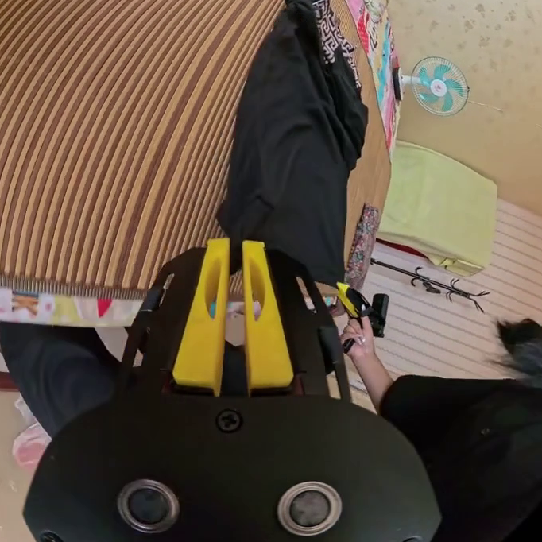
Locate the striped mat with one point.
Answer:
(53,95)

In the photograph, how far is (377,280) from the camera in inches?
96.60

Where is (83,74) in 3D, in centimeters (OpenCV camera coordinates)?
(-13.4, -14.2, 8.2)

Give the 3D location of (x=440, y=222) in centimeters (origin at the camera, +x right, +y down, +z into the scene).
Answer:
(161.2, -40.4, 175.7)

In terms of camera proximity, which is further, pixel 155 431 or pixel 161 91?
pixel 161 91

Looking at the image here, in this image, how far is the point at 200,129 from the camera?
0.183 meters

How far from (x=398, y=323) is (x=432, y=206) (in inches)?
50.34

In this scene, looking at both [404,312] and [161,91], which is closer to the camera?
[161,91]

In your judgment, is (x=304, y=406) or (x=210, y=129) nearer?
(x=304, y=406)

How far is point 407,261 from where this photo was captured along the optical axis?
7.372 feet

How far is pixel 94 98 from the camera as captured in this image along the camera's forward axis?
0.324 ft

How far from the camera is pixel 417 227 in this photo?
1866 mm

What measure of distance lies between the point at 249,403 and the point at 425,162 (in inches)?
100.17

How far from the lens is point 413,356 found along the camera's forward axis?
217.7 cm

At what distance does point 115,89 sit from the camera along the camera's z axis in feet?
0.350

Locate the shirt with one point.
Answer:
(296,135)

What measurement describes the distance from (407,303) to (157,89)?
2721 millimetres

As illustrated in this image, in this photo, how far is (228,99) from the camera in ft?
0.633

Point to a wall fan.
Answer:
(441, 86)

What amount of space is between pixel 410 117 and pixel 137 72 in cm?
220.5
